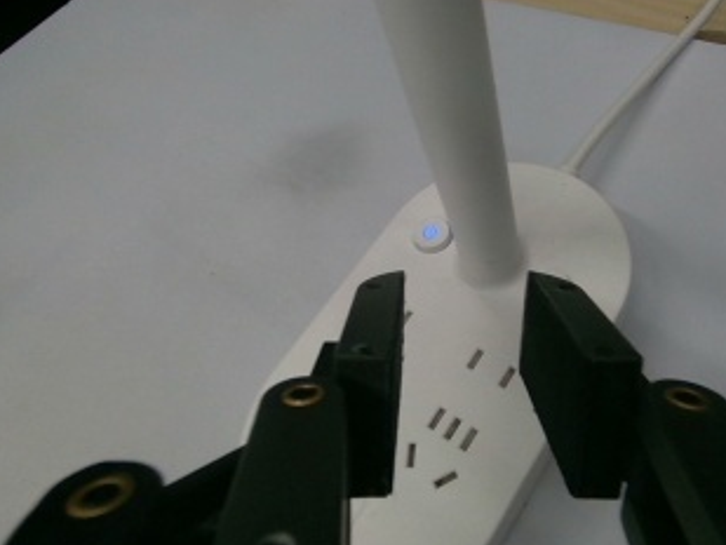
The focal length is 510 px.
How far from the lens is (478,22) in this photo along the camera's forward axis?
0.111 metres

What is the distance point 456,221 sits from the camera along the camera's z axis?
16.0cm

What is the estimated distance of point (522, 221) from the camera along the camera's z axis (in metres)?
0.193

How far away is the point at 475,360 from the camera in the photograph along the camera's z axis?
0.553ft

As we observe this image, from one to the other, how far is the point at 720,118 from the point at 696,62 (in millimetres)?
39

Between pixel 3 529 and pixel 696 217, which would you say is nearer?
pixel 696 217

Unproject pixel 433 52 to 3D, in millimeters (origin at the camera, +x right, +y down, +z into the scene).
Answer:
(15, -48, 110)

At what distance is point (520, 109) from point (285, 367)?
0.572 ft

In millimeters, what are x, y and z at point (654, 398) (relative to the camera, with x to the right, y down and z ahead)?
(40, 17, 66)

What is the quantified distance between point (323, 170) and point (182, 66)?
0.588 feet

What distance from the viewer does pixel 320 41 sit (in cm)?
34.6

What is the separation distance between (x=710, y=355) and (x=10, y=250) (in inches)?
15.42

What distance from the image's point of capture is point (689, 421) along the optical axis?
0.062 m

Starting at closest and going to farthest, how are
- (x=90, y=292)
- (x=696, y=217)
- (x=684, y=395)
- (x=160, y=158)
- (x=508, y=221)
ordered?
(x=684, y=395)
(x=508, y=221)
(x=696, y=217)
(x=90, y=292)
(x=160, y=158)

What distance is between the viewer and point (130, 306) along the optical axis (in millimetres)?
283

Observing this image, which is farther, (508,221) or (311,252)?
(311,252)

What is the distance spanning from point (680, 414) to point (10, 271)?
0.374 m

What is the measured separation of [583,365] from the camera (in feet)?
0.235

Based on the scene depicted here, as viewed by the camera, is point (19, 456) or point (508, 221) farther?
point (19, 456)

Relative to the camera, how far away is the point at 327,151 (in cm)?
29.0

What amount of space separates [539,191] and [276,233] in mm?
138

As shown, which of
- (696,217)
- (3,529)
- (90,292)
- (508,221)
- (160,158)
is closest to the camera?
(508,221)

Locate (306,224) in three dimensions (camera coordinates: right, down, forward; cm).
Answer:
(-2.8, -2.5, 26.9)
